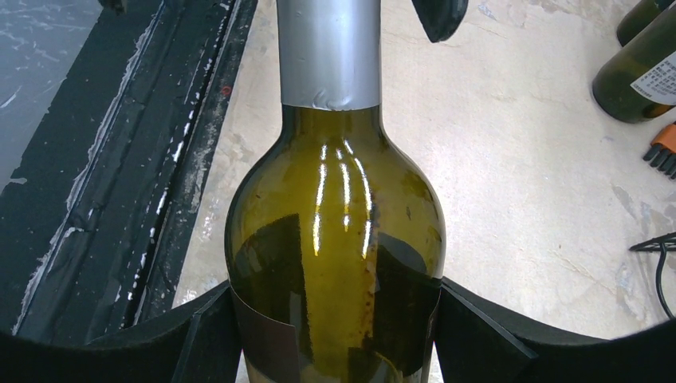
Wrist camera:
Q: Ignoring horizontal offset, is the bottle at [336, 237] down or up from the white label at [654, 85] in the frame?
A: Down
Q: Which way must the white label at [654, 85] move to reach the bottle at [336, 237], left or right?
A: Left
Q: Quick one: is the white label at [654, 85] closer to the lens than the bottle at [336, 237], or farther?
A: Farther
